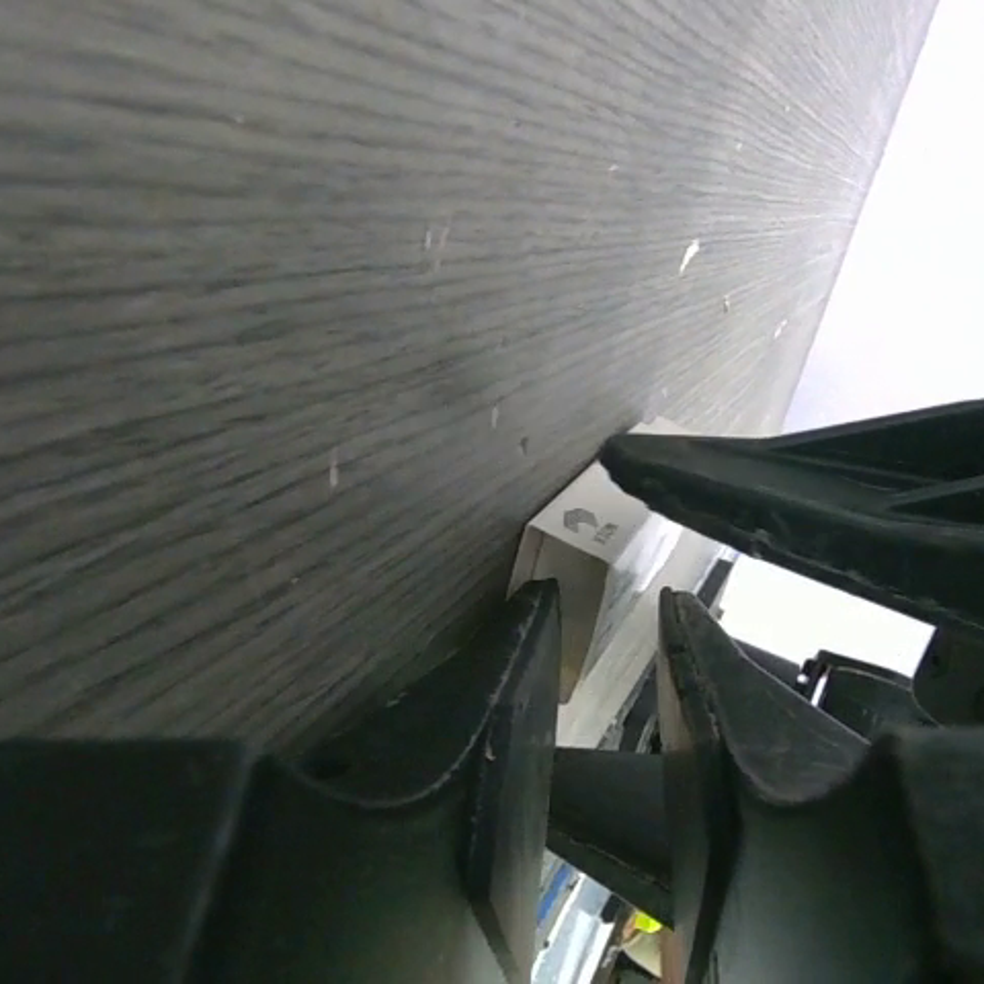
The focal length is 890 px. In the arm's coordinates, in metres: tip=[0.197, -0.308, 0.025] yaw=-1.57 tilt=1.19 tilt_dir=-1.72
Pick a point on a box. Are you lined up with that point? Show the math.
Box: at (583, 540)
Where the gripper would land, going straight down: (599, 603)
Gap right in the image ≈ 0.006 m
Gap up in the image ≈ 0.009 m
Image right, in the arm's axes = (cos(yaw), sin(yaw)) = (cos(-1.57), sin(-1.57)) = (0.001, -1.000)
Image up, in the arm's axes = (-sin(yaw), cos(yaw)) = (1.000, 0.001)
Move = gap right × image right + gap up × image up = 0.006 × (0.001, -1.000) + 0.009 × (1.000, 0.001) = (0.009, -0.006) m
Target = tip + move = (0.197, -0.308) + (0.009, -0.006) = (0.206, -0.314) m
Length of the move = √(0.009² + (-0.006)²) = 0.011 m
Lined up (within 0.02 m)? 0.011 < 0.02, so yes
